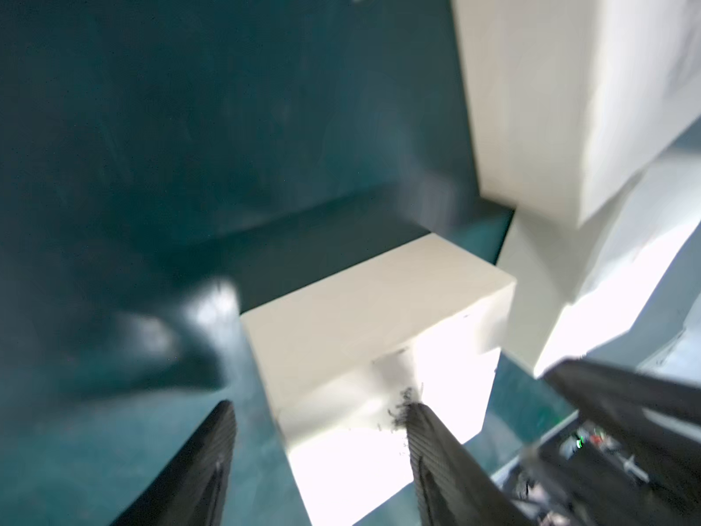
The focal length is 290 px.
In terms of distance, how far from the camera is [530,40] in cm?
7.3

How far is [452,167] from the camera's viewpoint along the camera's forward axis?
0.104m

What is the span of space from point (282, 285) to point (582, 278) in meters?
0.109

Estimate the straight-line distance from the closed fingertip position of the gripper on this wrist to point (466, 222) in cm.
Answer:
8.7

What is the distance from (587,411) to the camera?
0.469 ft

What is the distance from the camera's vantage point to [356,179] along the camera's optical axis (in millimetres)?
86

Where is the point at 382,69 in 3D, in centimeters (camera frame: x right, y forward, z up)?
(0.8, 7.6, 4.7)

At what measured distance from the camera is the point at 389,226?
0.100 m

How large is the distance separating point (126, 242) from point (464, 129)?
0.102 m

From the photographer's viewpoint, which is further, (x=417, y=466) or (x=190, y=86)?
(x=417, y=466)

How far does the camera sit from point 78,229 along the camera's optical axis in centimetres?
5.7

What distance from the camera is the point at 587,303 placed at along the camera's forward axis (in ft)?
0.420

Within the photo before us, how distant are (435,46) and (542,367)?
5.36 inches

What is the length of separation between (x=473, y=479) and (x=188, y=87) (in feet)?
0.324

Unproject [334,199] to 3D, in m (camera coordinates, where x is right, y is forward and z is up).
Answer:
(-0.005, 0.086, 0.017)

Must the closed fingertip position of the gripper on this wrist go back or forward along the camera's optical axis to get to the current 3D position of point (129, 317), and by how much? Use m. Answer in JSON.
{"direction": "back", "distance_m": 0.026}

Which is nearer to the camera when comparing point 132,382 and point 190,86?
point 190,86

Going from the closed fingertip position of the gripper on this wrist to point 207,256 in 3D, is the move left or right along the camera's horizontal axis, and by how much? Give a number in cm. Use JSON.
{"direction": "left", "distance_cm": 2.8}

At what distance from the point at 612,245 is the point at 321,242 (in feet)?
0.336

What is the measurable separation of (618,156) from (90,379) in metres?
0.152

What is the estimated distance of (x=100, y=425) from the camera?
0.255 ft

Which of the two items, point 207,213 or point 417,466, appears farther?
point 417,466

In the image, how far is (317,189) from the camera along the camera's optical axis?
8.1 centimetres

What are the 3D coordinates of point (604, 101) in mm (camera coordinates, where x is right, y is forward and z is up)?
(58, 73, 35)

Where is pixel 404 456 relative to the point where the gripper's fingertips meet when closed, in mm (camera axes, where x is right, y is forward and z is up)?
(26, 5, -11)
